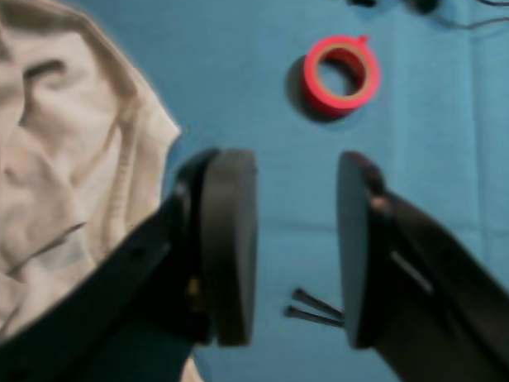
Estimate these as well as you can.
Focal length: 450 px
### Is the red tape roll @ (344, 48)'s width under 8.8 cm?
yes

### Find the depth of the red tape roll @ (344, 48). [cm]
From the lens, the red tape roll @ (344, 48) is about 25.6 cm away.

